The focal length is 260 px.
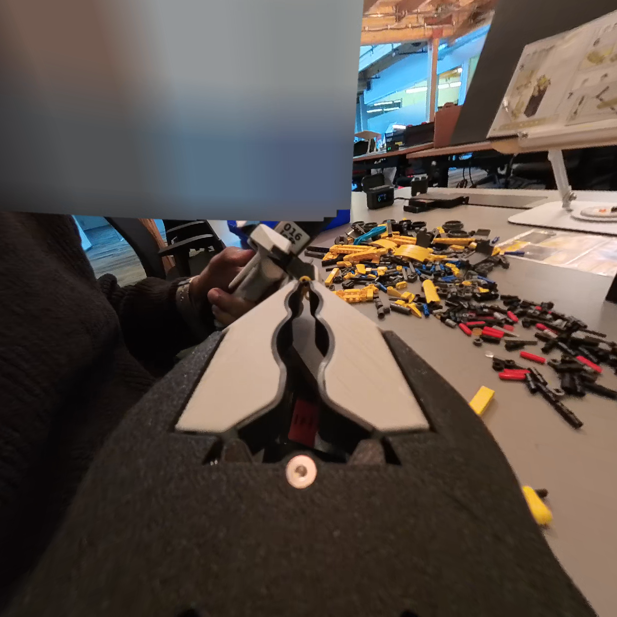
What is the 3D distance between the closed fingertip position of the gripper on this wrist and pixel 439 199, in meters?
0.673

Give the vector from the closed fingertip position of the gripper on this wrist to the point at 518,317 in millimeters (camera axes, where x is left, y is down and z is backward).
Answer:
(-209, 24, -106)

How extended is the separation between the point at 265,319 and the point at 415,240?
1.414 ft

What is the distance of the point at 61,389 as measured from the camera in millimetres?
164

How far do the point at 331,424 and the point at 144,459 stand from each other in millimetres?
46

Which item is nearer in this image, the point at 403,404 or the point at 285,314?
the point at 403,404

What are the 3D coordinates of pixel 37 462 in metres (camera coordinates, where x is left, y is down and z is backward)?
(0.146, 0.083, -0.140)

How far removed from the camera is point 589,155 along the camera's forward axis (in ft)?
5.031

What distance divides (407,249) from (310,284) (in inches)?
13.22

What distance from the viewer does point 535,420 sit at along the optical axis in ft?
0.558

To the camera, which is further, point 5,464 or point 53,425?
point 53,425

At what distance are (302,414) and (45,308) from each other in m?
0.217

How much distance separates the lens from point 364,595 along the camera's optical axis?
38 millimetres

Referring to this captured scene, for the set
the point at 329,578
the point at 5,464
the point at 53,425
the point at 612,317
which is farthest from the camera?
the point at 612,317

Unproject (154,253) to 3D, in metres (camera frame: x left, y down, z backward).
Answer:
(0.708, -0.253, -1.189)

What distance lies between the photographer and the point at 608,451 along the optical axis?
0.486ft

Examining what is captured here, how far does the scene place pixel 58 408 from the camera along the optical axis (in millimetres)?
161

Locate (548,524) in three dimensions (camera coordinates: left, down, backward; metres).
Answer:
(-0.117, 0.105, -0.126)

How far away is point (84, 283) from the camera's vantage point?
23.4 cm

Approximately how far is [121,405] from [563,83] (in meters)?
0.685

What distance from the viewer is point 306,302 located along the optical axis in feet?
1.181

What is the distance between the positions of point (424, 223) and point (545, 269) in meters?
0.232

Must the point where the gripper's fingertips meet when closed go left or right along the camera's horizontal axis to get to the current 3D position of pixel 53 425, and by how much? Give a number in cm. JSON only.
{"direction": "left", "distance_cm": 15.4}

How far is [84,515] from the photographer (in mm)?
49

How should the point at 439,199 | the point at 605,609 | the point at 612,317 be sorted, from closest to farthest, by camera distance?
the point at 605,609
the point at 612,317
the point at 439,199

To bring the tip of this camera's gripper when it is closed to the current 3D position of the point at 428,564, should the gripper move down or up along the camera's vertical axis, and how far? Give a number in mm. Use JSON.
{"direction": "down", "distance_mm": 55}
